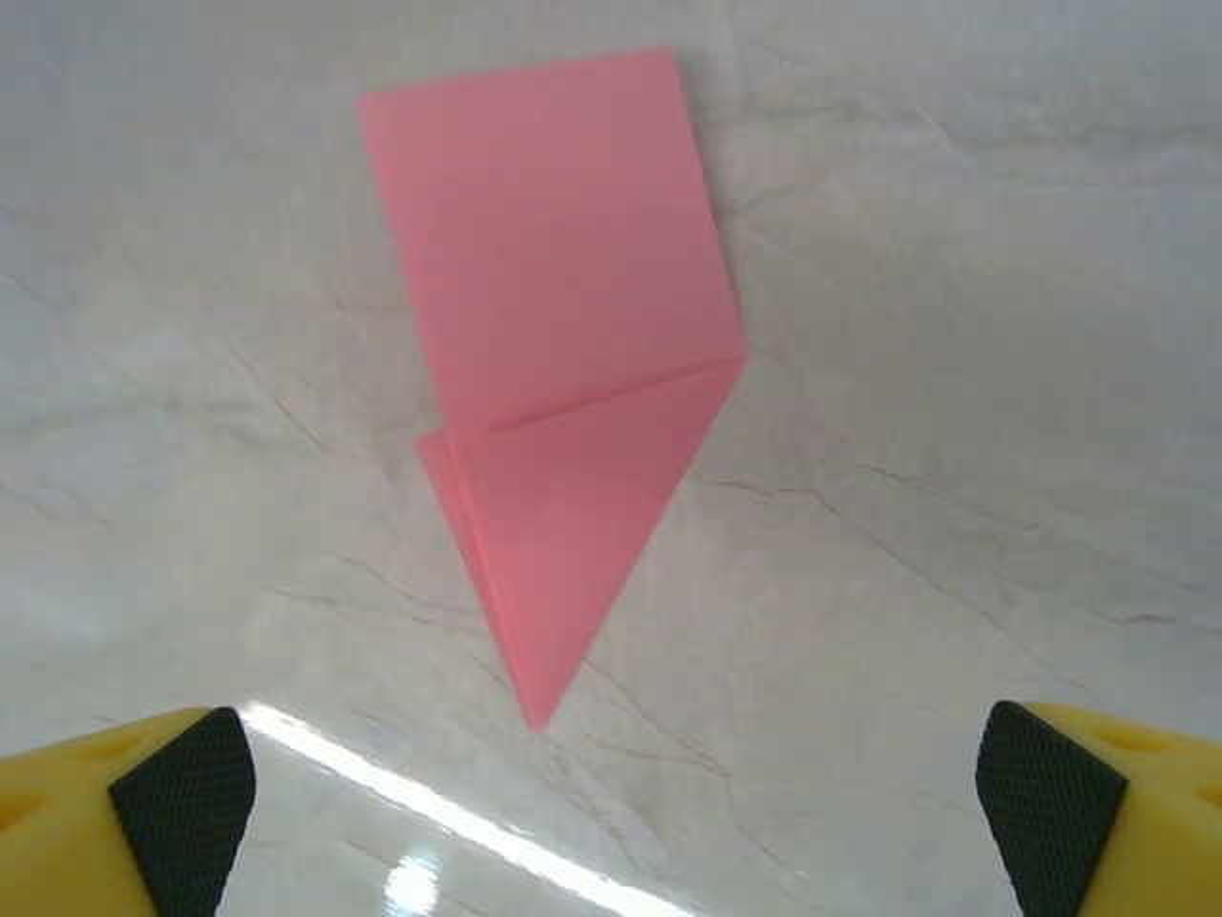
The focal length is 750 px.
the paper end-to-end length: 6.3 inches
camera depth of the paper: 8.9 inches
